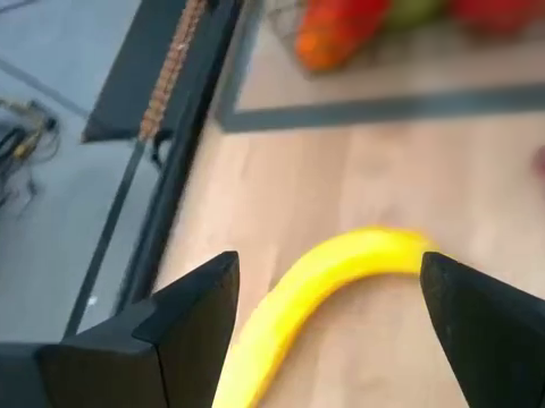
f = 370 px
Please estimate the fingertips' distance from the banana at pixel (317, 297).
5.3 inches
